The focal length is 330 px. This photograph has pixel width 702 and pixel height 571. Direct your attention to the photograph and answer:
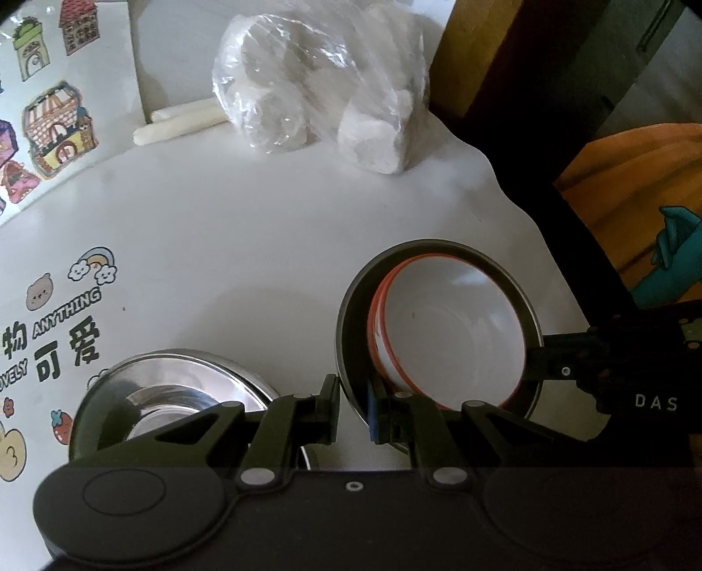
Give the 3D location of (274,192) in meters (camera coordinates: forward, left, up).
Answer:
(0.279, 0.070, 0.097)

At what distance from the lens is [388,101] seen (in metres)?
0.229

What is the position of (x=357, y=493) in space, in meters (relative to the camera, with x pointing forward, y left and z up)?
(0.053, -0.001, -0.036)

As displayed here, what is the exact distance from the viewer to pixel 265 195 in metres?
0.276

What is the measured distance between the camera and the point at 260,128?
265 mm

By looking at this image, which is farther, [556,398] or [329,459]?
[556,398]

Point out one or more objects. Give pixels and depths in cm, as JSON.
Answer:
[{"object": "white table", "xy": [246, 246], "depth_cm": 25.3}, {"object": "steel bowl", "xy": [351, 325], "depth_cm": 15.6}]

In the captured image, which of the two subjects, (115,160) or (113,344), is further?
(115,160)

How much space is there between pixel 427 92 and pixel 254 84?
16.4 centimetres

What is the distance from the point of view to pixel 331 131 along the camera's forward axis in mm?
278

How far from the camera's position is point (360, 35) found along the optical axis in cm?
20.1

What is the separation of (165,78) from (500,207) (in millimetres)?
389

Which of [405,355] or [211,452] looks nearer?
[211,452]

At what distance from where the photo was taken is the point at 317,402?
10.4 cm

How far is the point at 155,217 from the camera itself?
24.9cm

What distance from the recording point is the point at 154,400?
0.586 feet

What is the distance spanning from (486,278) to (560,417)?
6.90 inches

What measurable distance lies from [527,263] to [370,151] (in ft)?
0.624
